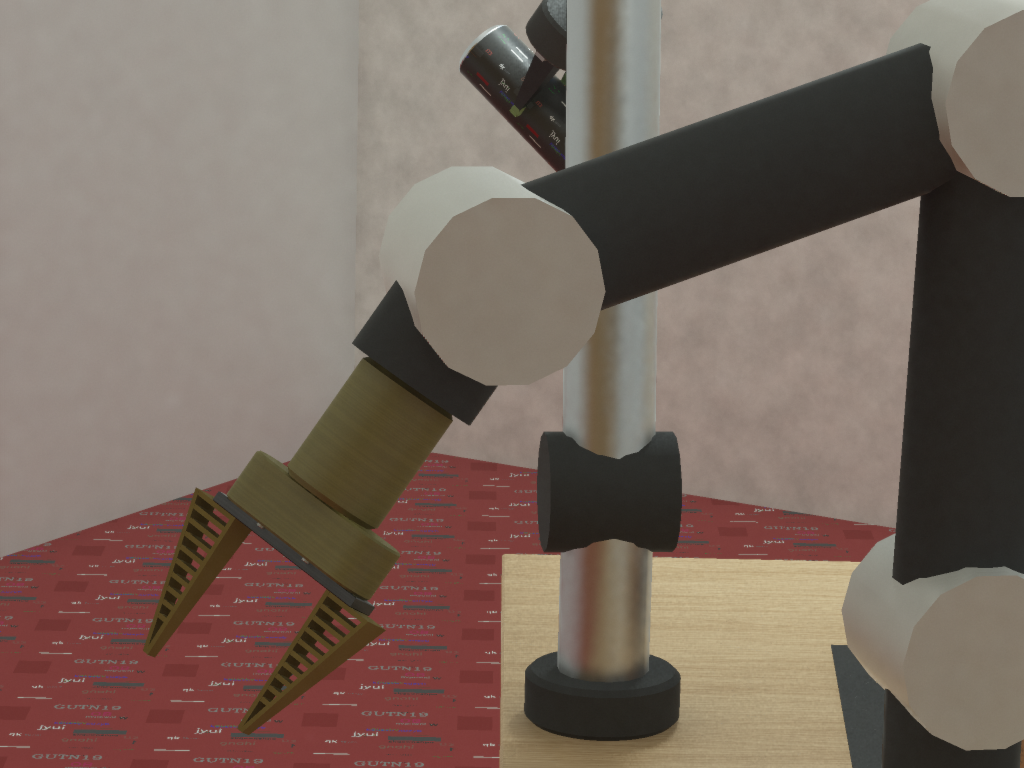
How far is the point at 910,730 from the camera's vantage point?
69.00 inches

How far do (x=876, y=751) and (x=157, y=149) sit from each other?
307.5 centimetres

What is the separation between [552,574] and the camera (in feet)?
8.44

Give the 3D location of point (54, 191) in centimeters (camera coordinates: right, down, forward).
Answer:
(-67.9, -28.6, 486.4)

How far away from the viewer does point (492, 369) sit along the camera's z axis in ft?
5.38

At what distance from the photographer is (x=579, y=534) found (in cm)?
215.6

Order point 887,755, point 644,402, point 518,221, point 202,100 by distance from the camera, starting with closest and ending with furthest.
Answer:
1. point 518,221
2. point 887,755
3. point 644,402
4. point 202,100

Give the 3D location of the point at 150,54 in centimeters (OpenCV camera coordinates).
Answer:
(-55.4, -50.5, 502.3)

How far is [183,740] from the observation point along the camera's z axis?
4.06 metres

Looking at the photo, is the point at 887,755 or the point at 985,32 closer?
the point at 985,32

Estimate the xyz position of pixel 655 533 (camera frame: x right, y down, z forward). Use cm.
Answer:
(9.5, 9.9, 216.0)

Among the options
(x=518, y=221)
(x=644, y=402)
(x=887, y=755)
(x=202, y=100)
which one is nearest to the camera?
(x=518, y=221)

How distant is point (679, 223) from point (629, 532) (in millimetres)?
533

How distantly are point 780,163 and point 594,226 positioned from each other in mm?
100

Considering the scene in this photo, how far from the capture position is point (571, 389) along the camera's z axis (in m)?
2.17

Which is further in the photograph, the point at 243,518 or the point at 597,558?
the point at 597,558

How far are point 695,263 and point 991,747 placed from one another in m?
0.30

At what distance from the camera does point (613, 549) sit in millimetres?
2163

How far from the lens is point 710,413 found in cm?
529.1

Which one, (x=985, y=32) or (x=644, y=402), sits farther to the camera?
(x=644, y=402)

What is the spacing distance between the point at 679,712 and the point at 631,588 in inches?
4.00

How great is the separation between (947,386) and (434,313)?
0.28m

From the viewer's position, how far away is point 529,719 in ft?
7.22
